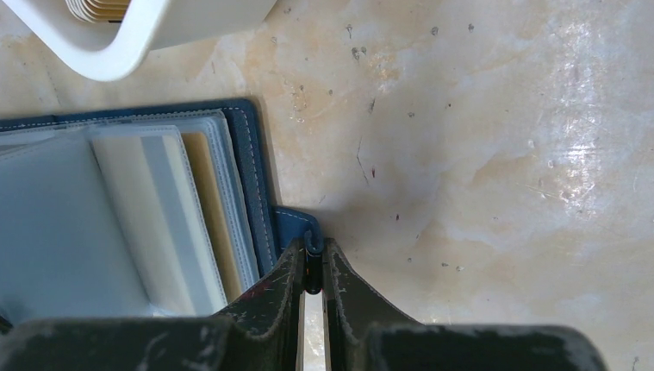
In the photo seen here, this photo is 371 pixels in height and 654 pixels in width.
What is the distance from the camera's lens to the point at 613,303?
12.2 centimetres

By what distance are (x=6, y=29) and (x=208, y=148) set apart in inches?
4.62

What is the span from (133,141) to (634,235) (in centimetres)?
17.9

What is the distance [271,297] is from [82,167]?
0.119 metres

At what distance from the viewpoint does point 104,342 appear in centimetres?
3.2

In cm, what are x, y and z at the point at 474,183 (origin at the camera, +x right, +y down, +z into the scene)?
(4.9, -0.1, 12.3)

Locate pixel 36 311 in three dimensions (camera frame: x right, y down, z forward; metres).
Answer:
(-0.111, 0.048, 0.139)

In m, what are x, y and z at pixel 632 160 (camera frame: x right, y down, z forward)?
(0.088, -0.007, 0.107)

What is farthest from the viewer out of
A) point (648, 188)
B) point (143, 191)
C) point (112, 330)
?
point (143, 191)

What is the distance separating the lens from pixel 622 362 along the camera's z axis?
0.128 m

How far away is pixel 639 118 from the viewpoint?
103mm

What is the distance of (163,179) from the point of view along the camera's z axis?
150 millimetres

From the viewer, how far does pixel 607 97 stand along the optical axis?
4.07 inches

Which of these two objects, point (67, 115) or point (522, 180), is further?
point (67, 115)

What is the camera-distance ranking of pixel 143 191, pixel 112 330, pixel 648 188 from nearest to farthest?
pixel 112 330 → pixel 648 188 → pixel 143 191

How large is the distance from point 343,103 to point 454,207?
52 mm

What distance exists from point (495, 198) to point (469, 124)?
2.6cm

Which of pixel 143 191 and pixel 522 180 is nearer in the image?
pixel 522 180

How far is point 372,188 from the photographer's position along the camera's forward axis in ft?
0.445

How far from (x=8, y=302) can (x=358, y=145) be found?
0.139 m

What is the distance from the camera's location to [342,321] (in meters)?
0.070

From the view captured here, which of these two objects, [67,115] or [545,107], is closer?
[545,107]

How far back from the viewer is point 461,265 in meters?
0.135
